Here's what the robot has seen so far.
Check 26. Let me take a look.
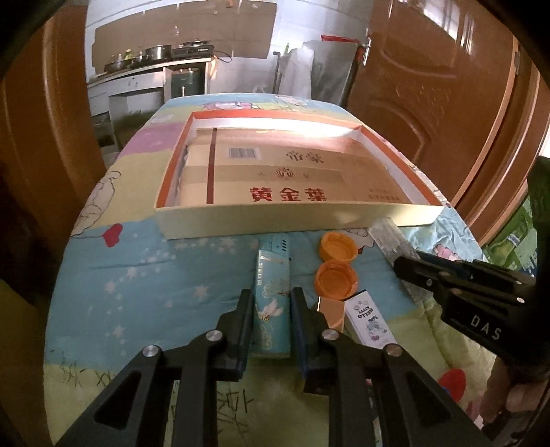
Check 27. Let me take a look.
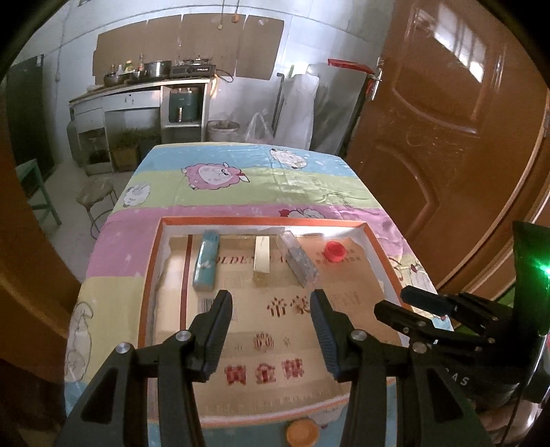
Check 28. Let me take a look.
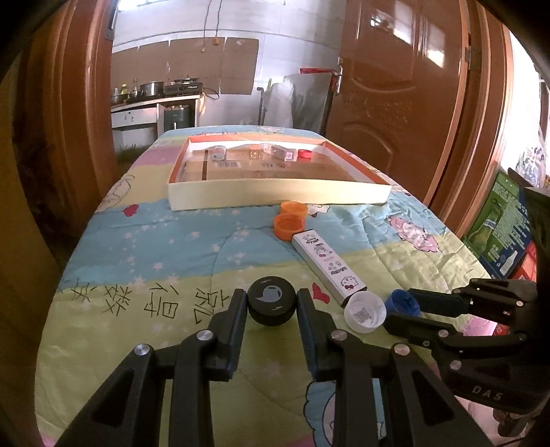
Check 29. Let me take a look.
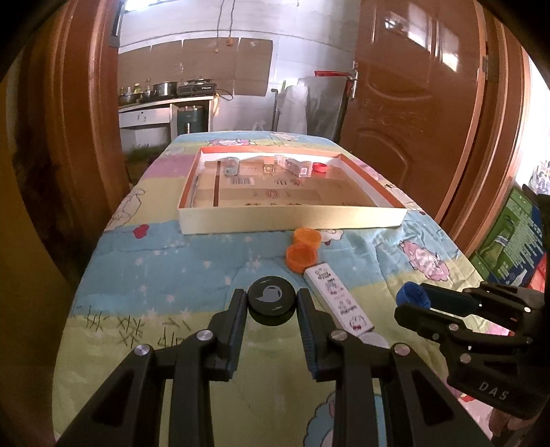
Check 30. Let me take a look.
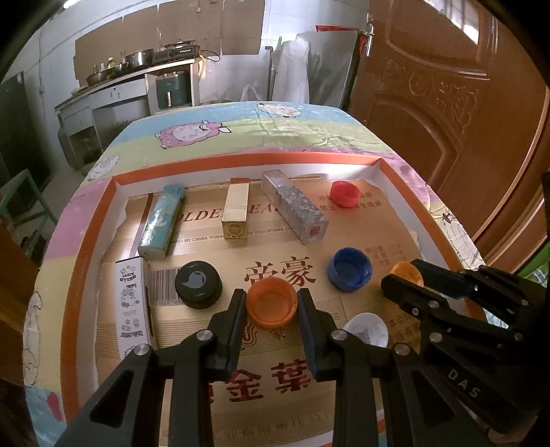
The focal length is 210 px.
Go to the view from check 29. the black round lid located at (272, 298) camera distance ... 11.7 cm.
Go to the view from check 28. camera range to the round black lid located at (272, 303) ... 11.5 cm.
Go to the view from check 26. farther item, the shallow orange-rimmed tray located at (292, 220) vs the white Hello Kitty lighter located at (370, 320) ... The shallow orange-rimmed tray.
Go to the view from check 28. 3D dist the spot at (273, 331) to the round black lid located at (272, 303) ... 2.5 cm.
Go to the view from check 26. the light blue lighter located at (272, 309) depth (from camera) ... 11.0 cm.
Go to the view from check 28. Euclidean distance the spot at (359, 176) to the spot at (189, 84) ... 162.7 cm.
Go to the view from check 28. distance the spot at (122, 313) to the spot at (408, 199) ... 43.7 cm.
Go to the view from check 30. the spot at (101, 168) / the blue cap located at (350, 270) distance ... 35.5 cm.
